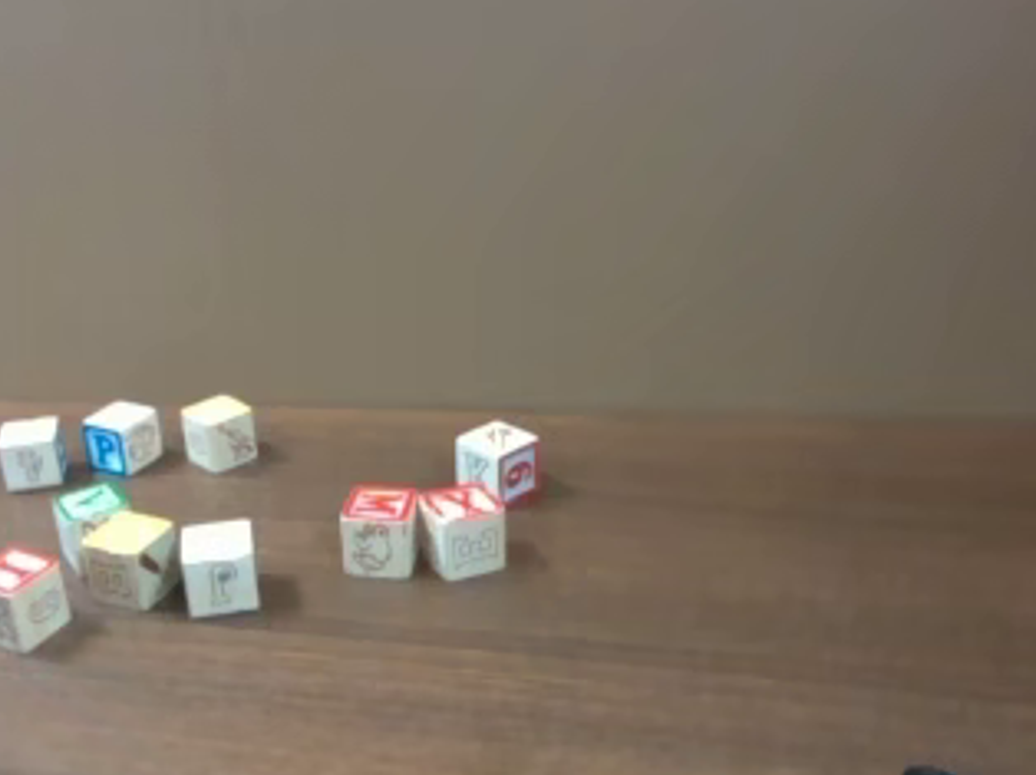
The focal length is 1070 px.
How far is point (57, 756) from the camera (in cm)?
38.4
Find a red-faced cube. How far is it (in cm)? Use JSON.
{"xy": [14, 582], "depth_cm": 44.0}
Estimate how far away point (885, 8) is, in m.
0.51
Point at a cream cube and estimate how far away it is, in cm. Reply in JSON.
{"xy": [219, 558], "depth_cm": 44.9}
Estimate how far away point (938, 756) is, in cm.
35.4
